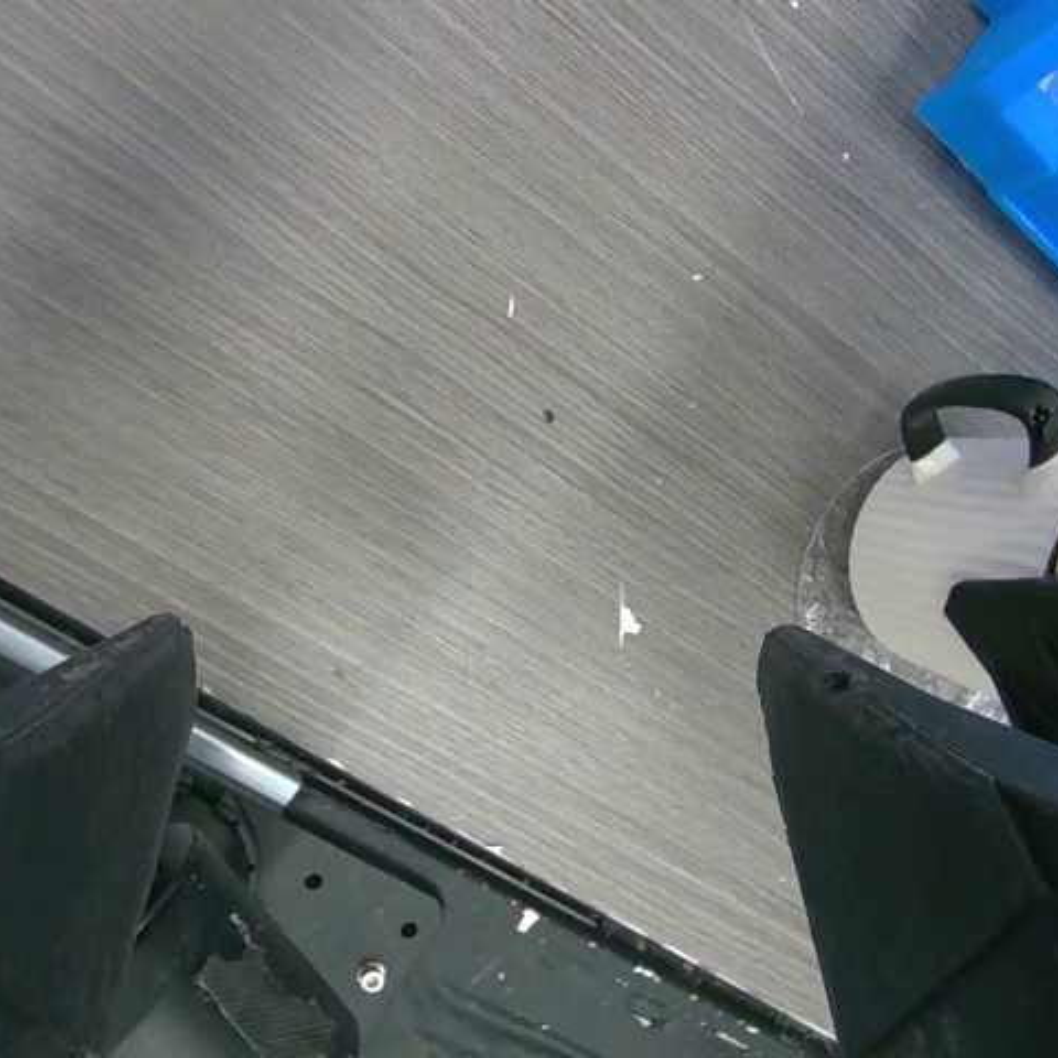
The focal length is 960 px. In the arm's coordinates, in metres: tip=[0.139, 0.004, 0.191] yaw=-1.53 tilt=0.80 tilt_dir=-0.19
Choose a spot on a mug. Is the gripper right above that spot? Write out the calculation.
Mug: pixel (992, 508)
Going straight down, the gripper lands at: (358, 532)
Offset right in the image: about 0.178 m
Offset up in the image: about 0.013 m
Image right, in the arm's axes = (cos(yaw), sin(yaw)) = (cos(-1.53), sin(-1.53)) = (0.041, -0.999)
Image up, in the arm's axes = (-sin(yaw), cos(yaw)) = (0.999, 0.041)
Move = offset right * image right + offset up * image up = 0.178 * (0.041, -0.999) + 0.013 * (0.999, 0.041) = (0.020, -0.177) m
New position = tip + move = (0.139, 0.004) + (0.020, -0.177) = (0.159, -0.173) m
Length of the move = sqrt(0.020^2 + (-0.177)^2) = 0.178 m
Lined up (within 0.02 m)? 0.178 >= 0.02, so no
